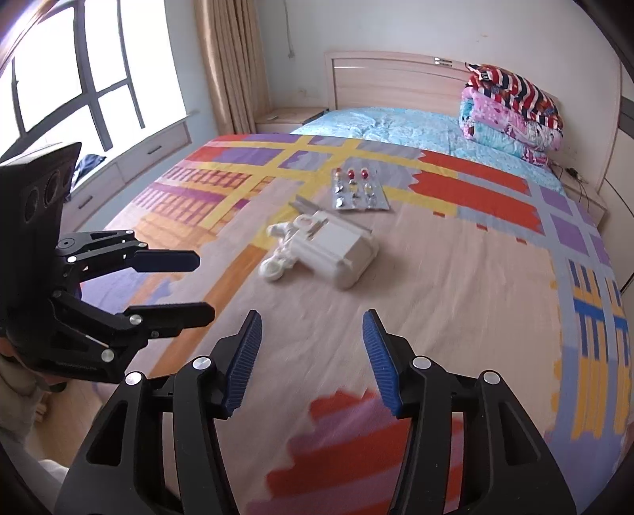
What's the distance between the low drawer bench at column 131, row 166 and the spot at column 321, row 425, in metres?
1.592 m
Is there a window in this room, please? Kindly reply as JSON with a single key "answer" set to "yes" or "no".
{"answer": "yes"}
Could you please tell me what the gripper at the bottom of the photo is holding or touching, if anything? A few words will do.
Nothing; its jaws are empty
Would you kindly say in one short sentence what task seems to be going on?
Grippers seem to be getting ready to handle the small items lying on the patterned cloth.
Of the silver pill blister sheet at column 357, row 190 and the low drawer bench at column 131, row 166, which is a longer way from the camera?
the low drawer bench
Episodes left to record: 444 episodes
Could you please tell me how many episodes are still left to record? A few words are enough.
444 episodes
